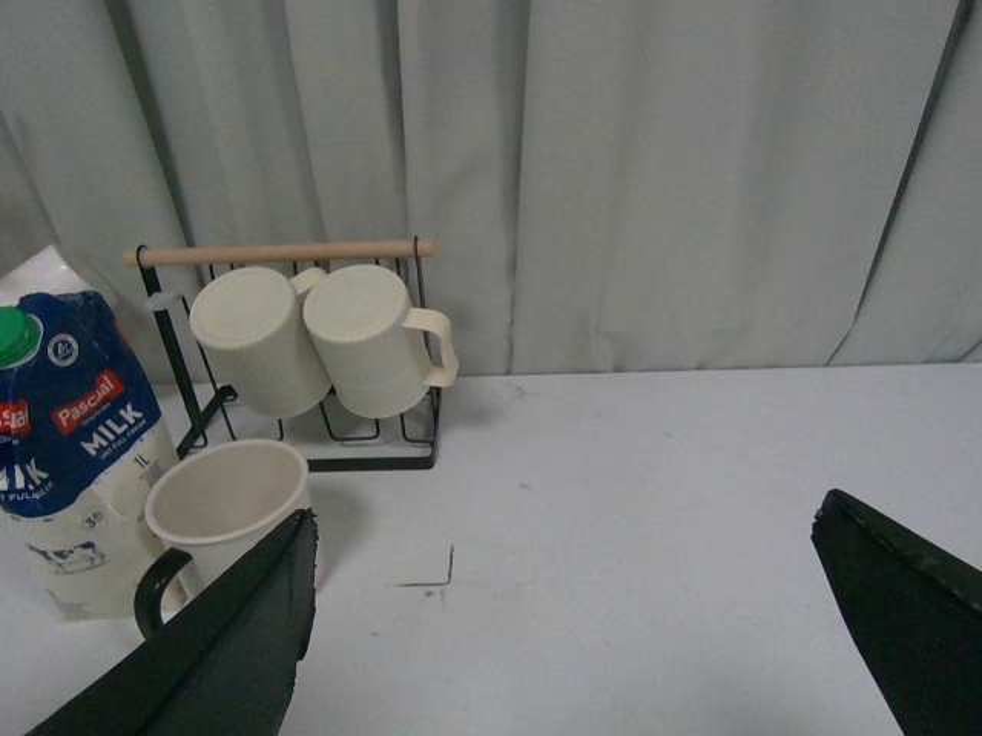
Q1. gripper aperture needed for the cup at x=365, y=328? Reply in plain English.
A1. In reality, the cup at x=365, y=328 is 90 millimetres wide.

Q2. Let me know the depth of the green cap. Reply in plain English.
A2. The estimated depth of the green cap from the camera is 299 millimetres.

